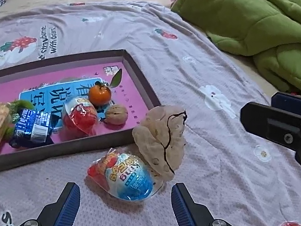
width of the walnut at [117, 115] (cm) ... 3
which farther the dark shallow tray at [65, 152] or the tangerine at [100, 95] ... tangerine
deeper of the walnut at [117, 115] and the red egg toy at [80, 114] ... walnut
